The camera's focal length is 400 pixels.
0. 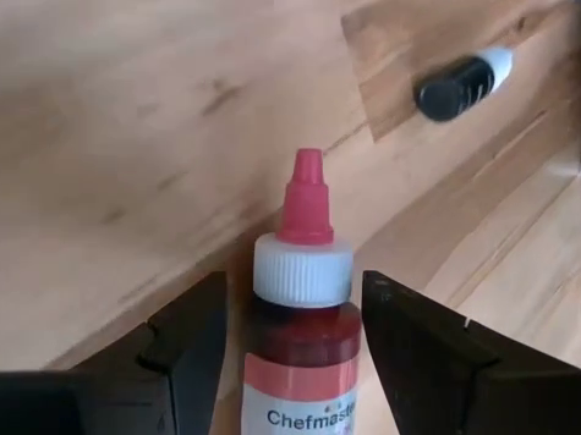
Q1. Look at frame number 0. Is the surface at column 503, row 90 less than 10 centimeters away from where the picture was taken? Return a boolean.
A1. false

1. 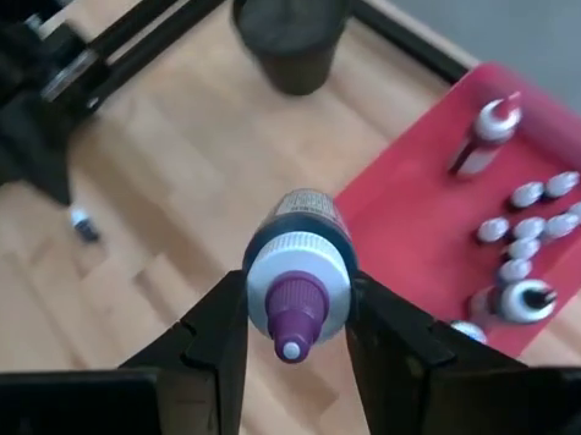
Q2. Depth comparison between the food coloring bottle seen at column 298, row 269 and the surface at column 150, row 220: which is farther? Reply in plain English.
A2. The surface at column 150, row 220, I'd say.

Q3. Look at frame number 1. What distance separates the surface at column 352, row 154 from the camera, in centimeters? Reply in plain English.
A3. It's 44.3 centimeters away.

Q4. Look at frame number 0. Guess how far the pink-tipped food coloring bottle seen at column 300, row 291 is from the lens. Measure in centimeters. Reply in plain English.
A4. Estimated at 9.9 centimeters.

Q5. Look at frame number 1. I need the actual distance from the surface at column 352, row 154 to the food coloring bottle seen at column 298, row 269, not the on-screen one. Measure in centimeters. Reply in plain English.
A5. That's roughly 36.4 centimeters.

